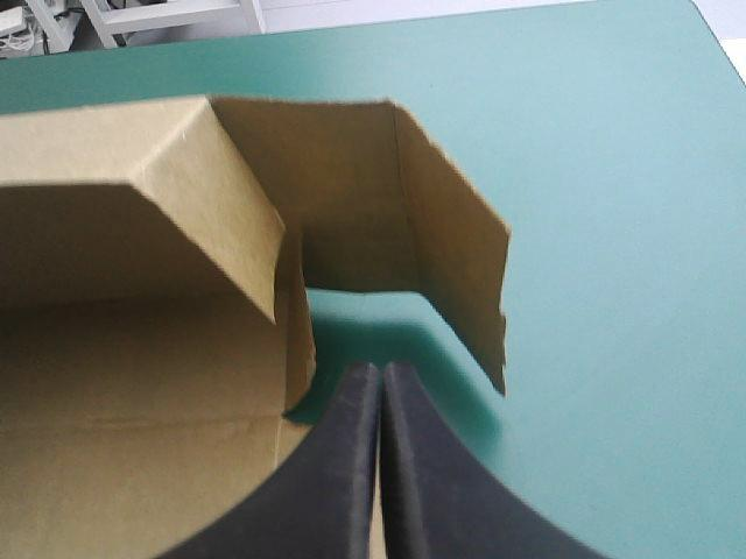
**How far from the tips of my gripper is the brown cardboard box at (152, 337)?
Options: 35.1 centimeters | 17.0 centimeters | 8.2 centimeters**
35.1 centimeters

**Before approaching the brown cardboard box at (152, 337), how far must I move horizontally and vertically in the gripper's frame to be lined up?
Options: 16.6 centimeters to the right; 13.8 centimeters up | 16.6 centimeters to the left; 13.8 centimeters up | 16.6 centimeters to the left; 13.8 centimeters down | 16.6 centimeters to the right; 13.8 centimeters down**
16.6 centimeters to the left; 13.8 centimeters down

